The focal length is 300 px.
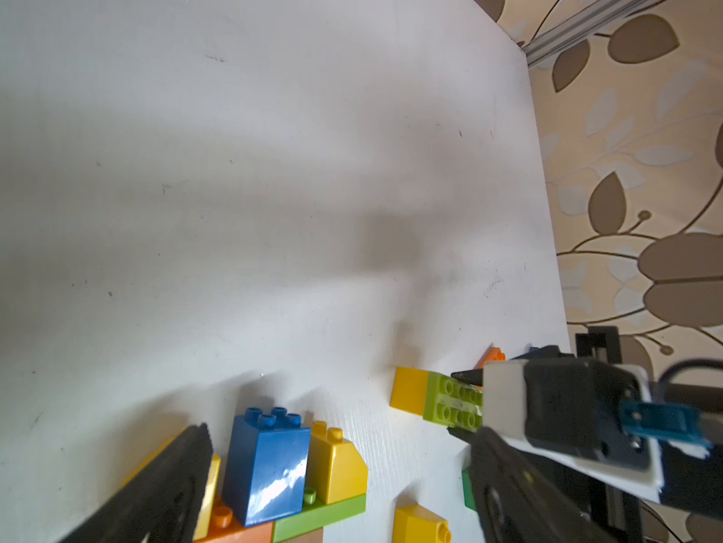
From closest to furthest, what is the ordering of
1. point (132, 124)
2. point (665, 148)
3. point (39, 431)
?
point (39, 431), point (132, 124), point (665, 148)

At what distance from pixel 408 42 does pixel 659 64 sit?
1.735 ft

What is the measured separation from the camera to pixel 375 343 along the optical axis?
0.811 ft

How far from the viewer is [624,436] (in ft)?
0.422

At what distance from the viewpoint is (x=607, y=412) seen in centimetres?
12.7

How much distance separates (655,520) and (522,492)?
84.5 cm

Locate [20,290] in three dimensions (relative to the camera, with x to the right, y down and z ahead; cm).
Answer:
(-13.7, 0.7, 11.2)

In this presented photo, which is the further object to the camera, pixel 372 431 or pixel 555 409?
pixel 372 431

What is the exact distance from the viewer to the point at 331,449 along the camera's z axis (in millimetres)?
171

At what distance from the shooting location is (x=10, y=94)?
0.115 metres

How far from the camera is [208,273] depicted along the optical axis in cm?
16.3

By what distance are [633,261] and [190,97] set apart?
2.471 ft

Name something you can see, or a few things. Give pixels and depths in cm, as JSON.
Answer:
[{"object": "lime plate", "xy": [452, 404], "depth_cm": 23.4}]

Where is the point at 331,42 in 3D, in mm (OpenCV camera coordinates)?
(-25, -178, 249)

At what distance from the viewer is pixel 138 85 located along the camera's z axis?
0.484 ft

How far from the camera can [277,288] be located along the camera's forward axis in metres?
0.191

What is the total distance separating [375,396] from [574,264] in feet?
2.024
